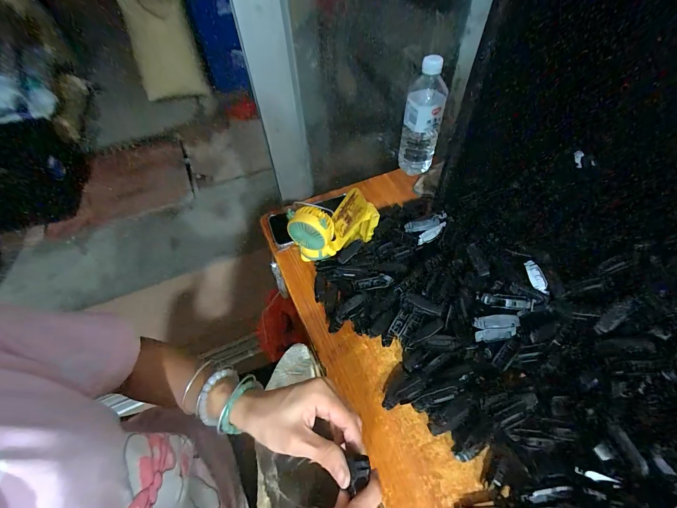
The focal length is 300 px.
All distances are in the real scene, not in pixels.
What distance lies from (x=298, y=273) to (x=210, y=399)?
0.769 ft

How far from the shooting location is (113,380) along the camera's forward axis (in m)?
0.297

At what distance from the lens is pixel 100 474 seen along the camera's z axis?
0.183 metres

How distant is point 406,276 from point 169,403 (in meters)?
0.332

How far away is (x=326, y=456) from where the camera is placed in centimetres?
24.4

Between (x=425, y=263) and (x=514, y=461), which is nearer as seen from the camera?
(x=514, y=461)

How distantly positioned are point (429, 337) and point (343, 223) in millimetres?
207

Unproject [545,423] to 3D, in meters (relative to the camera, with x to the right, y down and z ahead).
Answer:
(0.225, 0.185, 0.326)

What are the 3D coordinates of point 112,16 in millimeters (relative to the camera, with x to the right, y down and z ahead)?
(-1241, -1307, 1644)

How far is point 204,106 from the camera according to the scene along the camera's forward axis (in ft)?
6.222

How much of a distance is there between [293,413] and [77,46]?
2.423 m

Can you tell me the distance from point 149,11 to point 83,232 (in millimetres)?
1387

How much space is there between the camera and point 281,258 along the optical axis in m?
0.515

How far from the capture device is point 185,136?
1.802 meters

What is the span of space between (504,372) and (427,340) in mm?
93

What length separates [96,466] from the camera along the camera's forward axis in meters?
0.183

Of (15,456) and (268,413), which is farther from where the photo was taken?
(268,413)

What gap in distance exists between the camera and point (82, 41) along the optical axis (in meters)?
1.697

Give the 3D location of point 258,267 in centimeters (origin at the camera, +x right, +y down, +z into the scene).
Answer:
(-34.7, 6.1, 130.4)

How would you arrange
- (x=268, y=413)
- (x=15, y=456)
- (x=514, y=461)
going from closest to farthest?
1. (x=15, y=456)
2. (x=268, y=413)
3. (x=514, y=461)

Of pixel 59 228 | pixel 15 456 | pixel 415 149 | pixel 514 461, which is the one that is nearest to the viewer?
pixel 15 456

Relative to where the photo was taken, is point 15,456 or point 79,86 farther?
point 79,86

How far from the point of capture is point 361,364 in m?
0.403
